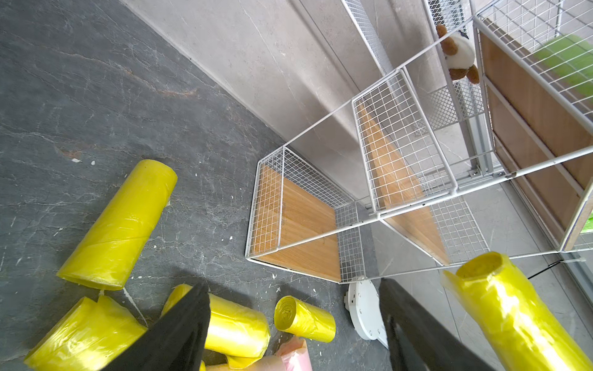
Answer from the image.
Projected onto the approach axis, the distance from the fingertips to the shelf-side yellow roll at column 532, row 343 comes to 2.6 cm.
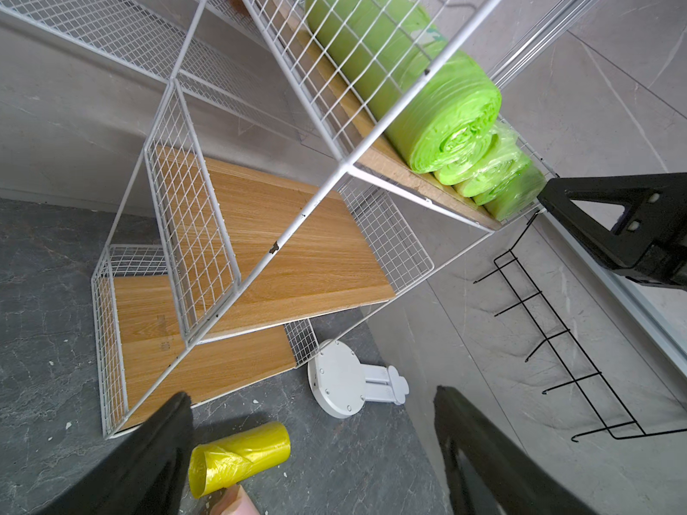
Projected onto the approach axis, the distance from the fingertips to the lime green roll at column 527, row 185 comes to 20.8 cm.
